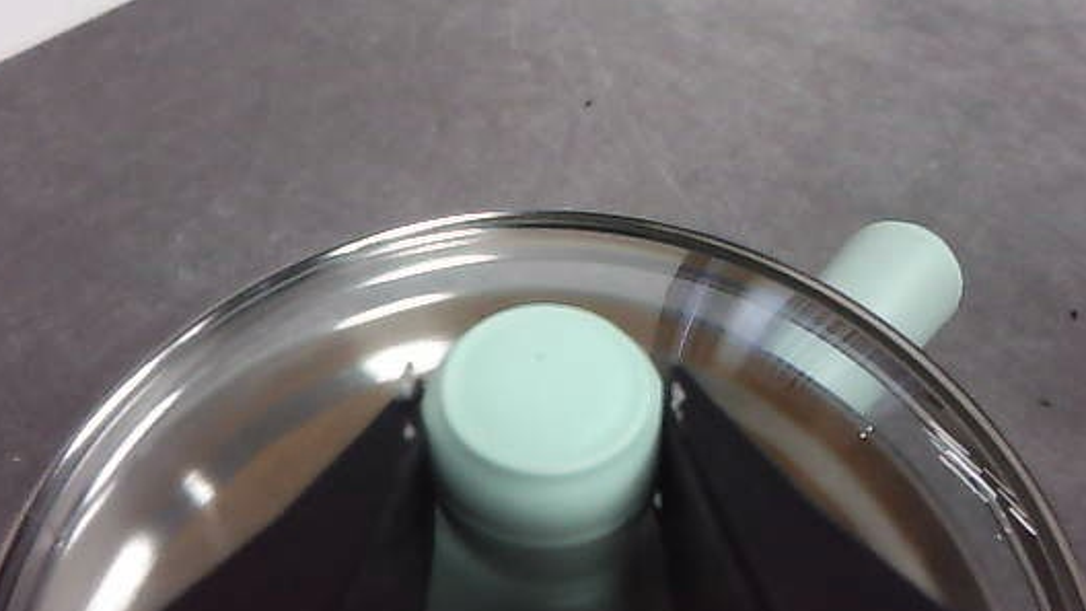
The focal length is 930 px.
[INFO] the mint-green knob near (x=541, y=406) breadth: 26 millimetres.
